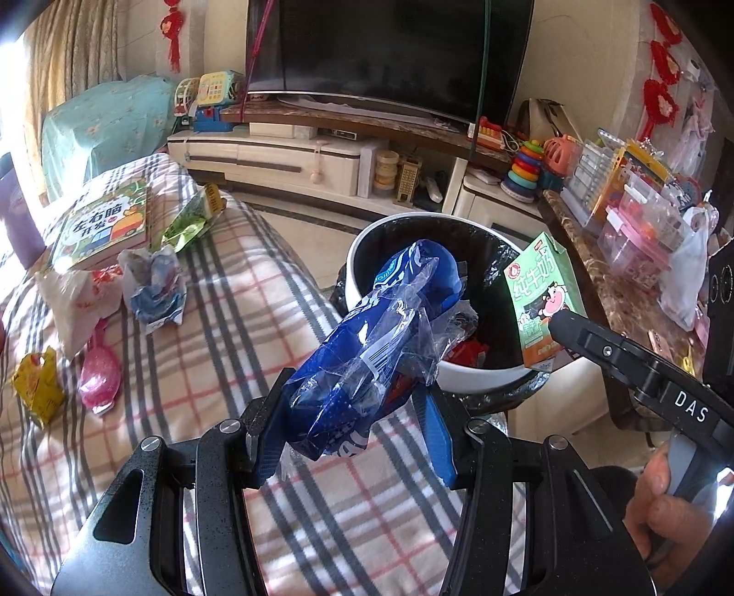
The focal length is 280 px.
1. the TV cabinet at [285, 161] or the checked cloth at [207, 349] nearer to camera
the checked cloth
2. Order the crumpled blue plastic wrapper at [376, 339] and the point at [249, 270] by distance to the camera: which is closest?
the crumpled blue plastic wrapper at [376, 339]
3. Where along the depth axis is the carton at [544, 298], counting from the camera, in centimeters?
15.0 centimetres
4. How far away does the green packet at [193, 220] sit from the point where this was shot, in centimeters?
26.8 centimetres
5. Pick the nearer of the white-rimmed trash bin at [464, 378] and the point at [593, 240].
the white-rimmed trash bin at [464, 378]
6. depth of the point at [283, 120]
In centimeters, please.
97.1 centimetres
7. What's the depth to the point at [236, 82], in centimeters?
104.0 centimetres
